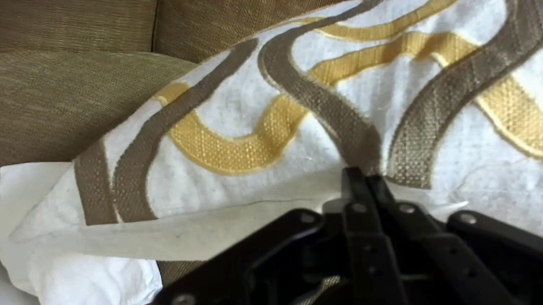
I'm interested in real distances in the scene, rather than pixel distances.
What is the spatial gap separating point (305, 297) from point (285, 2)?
2.390 ft

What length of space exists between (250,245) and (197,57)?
82.2 centimetres

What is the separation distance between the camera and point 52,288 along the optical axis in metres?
0.51

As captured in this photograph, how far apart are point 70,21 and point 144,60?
0.15 meters

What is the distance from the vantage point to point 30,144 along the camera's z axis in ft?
1.91

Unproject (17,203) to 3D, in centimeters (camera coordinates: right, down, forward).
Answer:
(-35.5, 7.2, 54.1)

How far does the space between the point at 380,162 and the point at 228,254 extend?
85 millimetres

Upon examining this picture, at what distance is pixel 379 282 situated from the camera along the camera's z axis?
0.270 feet

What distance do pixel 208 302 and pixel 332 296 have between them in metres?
0.03

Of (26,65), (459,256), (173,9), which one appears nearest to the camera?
(459,256)

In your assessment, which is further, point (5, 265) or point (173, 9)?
point (173, 9)

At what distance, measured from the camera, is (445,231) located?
0.11 metres

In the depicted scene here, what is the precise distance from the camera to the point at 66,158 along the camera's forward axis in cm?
57.3

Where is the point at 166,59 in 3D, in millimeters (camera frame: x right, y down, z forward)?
(-228, -203, 823)

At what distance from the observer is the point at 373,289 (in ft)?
0.26

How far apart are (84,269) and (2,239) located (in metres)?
0.15

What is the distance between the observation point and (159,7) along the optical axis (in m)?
0.89

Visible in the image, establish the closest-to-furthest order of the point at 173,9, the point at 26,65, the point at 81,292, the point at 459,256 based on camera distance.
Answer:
1. the point at 459,256
2. the point at 81,292
3. the point at 26,65
4. the point at 173,9

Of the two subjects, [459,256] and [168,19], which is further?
[168,19]

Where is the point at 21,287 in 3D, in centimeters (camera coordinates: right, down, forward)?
(-37.5, 20.4, 57.9)

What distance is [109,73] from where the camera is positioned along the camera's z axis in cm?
70.2

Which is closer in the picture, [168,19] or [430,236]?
[430,236]

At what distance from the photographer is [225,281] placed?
0.09 meters
